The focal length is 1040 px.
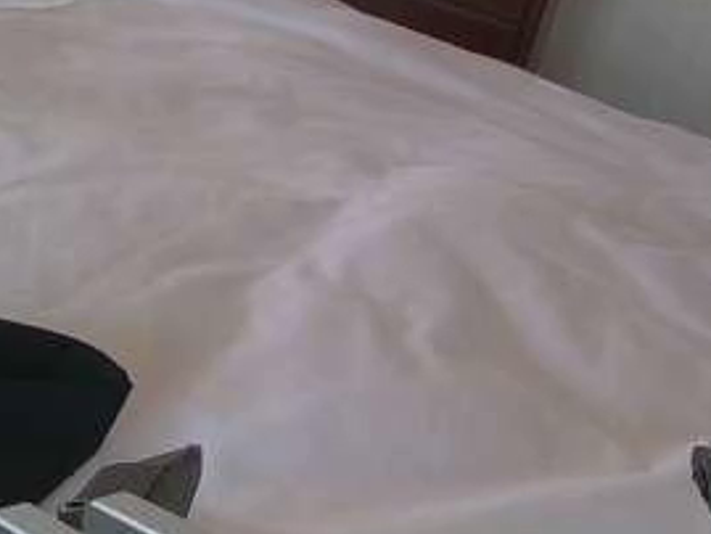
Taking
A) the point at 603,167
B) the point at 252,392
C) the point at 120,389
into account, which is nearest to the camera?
the point at 120,389

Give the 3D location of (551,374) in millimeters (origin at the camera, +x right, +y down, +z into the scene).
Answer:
(108, 59, 568)

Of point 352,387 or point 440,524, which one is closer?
point 440,524

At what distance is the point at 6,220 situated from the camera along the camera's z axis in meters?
0.564

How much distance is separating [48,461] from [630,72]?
10.171 ft

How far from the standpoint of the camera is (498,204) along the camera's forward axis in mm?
760

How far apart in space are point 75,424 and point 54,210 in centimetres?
20.8

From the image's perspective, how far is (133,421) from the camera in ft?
1.464

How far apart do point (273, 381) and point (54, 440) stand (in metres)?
0.116

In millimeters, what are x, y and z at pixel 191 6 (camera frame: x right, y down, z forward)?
(-179, -286, 1133)

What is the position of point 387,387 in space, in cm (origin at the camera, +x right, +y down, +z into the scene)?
(1.6, 5.9, 51.1)

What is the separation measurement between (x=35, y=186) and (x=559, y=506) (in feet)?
1.159

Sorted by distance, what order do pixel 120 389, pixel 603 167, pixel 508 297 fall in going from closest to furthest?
pixel 120 389 → pixel 508 297 → pixel 603 167

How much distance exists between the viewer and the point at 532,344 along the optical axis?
1.941 feet

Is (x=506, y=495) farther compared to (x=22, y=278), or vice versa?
(x=22, y=278)

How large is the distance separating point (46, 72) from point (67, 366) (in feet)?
1.480

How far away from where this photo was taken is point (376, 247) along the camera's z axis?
64.2cm

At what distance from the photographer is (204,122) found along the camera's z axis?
2.626 feet

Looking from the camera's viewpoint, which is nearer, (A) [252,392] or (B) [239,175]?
(A) [252,392]

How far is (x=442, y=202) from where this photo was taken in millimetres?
736

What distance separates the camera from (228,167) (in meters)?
0.723

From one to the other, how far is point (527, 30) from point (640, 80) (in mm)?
599

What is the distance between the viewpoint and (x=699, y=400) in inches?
23.38
